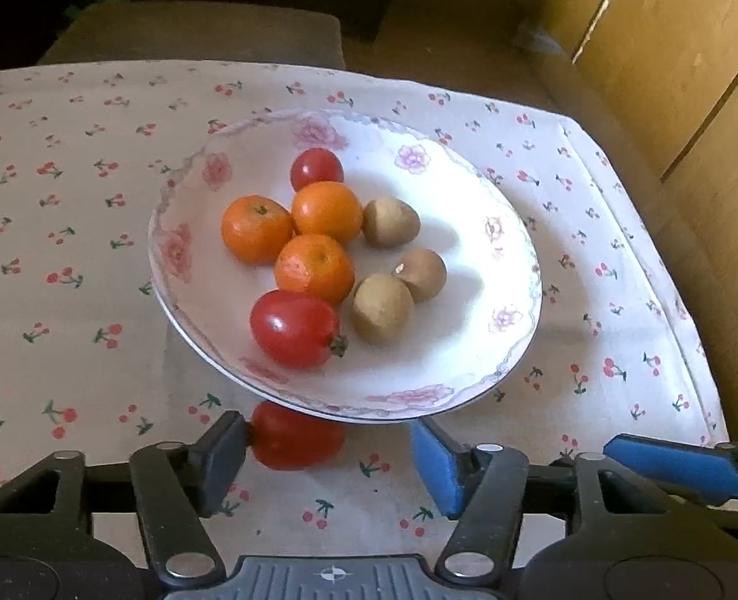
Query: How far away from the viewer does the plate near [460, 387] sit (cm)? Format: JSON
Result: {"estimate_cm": 18.2}
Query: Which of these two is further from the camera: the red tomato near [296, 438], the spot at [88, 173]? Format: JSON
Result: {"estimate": "spot at [88, 173]"}
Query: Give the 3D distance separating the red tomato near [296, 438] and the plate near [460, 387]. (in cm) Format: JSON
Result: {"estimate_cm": 6.7}
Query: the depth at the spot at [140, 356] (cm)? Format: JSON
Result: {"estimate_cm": 18.3}
